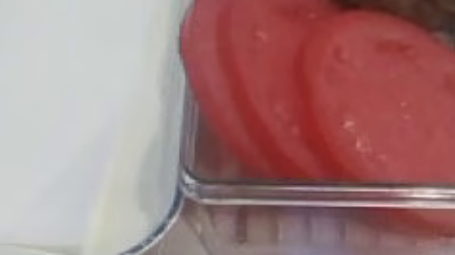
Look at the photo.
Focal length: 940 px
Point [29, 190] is 0.0 cm above the table.
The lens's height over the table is 26.6 cm.
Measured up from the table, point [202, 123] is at 4.2 cm.
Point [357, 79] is 3.9 cm above the table.
